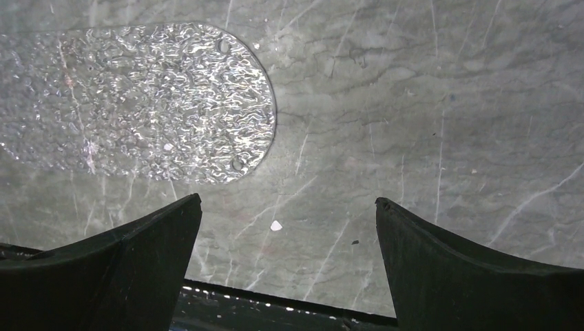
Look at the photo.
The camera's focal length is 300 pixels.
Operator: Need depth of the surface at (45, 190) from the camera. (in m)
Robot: 0.299 m
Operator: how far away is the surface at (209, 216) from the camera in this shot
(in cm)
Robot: 25.3 cm
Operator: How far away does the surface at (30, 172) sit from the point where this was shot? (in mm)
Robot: 295 mm
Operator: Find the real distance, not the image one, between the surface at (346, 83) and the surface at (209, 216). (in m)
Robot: 0.156 m
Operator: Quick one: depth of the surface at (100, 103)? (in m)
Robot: 0.241 m
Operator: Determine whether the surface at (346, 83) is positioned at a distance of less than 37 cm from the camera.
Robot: yes
